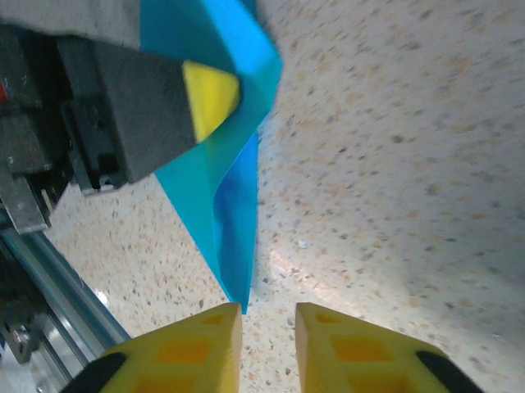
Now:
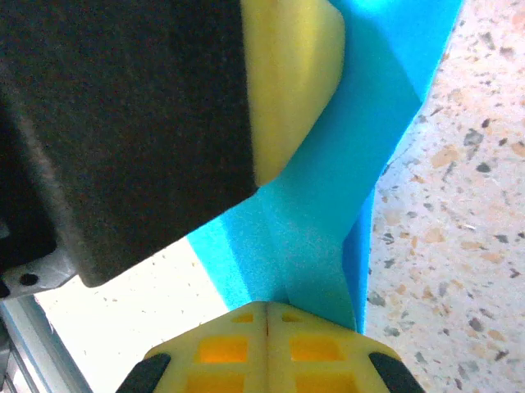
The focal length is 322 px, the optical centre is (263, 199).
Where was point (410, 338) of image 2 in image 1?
[276, 216]
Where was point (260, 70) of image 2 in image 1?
[192, 98]
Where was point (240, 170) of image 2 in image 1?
[189, 135]
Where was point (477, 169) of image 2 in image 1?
[291, 135]
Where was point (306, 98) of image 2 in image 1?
[215, 109]
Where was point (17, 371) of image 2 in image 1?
[53, 330]
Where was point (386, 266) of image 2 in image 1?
[264, 185]
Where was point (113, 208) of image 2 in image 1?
[143, 147]
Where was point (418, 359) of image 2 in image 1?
[280, 225]
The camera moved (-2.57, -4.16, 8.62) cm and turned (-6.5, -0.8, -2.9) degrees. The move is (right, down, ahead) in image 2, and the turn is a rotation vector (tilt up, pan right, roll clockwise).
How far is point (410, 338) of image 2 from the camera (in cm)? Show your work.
In image 1: (276, 216)
Lens distortion: small
Without the rotation = (276, 216) rotated by (6.5, 0.8, 2.9) degrees = (281, 180)
Shift in y = 180 - 338 = -158 px
Pixels from centre = 180 - 199 = -19 px
Depth = (focal length * move down - pixels from centre * move ahead) / shift = (322 * (-4.16) - (-19) * 8.62) / (-158) = (-1339.52 - (-163.78)) / (-158) = -1175.74 / (-158) = 7.4 cm
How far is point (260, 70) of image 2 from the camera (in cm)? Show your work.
In image 1: (192, 98)
Lens distortion: small
Without the rotation = (192, 98) rotated by (6.5, 0.8, 2.9) degrees = (200, 53)
Shift in x = 200 - 260 = -60 px
Pixels from centre = 200 - 263 = -63 px
Depth = (focal length * move right - pixels from centre * move ahead) / shift = (322 * (-2.57) - (-63) * 8.62) / (-60) = (-827.54 - (-543.06)) / (-60) = -284.48 / (-60) = 4.7 cm
